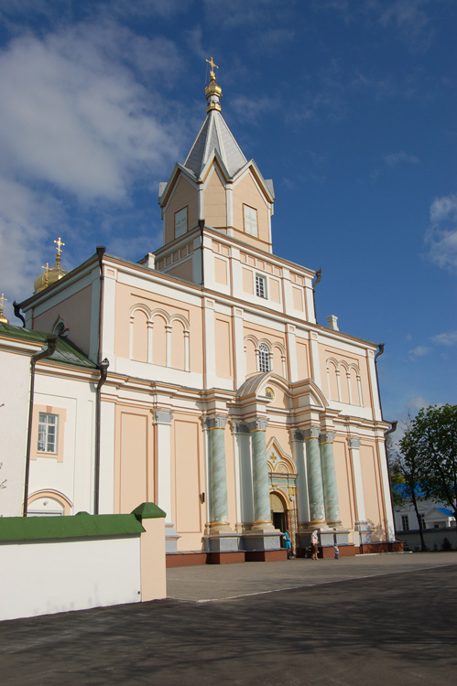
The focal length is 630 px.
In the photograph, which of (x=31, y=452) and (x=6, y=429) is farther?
(x=31, y=452)

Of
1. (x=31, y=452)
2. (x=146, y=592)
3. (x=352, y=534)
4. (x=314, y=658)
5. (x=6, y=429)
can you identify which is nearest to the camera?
(x=314, y=658)

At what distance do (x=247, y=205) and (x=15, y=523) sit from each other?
24236 mm

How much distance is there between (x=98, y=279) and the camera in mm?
23875

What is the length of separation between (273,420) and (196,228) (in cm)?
935

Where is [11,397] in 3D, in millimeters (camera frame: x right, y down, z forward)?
(-5422, 1361, 15633)

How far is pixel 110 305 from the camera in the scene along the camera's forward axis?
23516 mm

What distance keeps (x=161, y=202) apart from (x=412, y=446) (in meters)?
23.6

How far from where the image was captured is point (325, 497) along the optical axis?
94.7 feet

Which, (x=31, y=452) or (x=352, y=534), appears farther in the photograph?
(x=352, y=534)

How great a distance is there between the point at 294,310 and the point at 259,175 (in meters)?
7.49

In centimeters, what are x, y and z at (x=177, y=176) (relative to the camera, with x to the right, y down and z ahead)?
(-264, -854, 3216)

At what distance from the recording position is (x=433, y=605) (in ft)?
33.7

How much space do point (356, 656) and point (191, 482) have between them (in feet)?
59.1

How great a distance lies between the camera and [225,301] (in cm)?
2803

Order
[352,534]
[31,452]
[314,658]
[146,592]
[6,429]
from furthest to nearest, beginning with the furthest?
[352,534], [31,452], [6,429], [146,592], [314,658]

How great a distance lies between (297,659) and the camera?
265 inches

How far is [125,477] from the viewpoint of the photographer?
22203 millimetres

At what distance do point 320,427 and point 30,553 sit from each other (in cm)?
2084

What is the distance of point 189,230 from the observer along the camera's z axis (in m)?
29.1

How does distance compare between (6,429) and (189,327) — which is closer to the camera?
(6,429)

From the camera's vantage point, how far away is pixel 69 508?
66.7ft

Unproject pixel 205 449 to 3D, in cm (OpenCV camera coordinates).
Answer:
(-93, 431, 2530)
